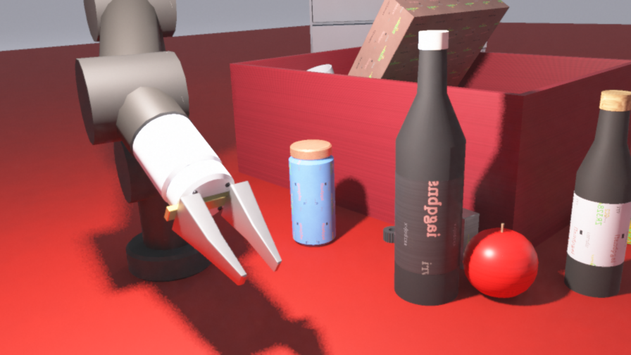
### Could you figure out which of the box located at (x=411, y=17) and the bottle located at (x=429, y=184) is farther away?
box

### In this picture, how far from the camera is the jar located at (x=313, y=192) (inches)? Roughly is fine. Leave out the unit.
30

### I want to know how far the point at (x=135, y=106) is from the camera. I need it in inches. Roughly is fine. Leave out the unit.
21

### Please estimate how far the jar located at (x=313, y=192) lies from the box located at (x=411, y=17). I need it in inches. Roughly is fine. Leave out the unit.
12

### i need the depth for the point at (x=424, y=107)
I need it in inches. Roughly is fine. Leave out the unit.
23

### i need the depth for the point at (x=390, y=234)
I need it in inches. Roughly is fine. Leave out the unit.
31

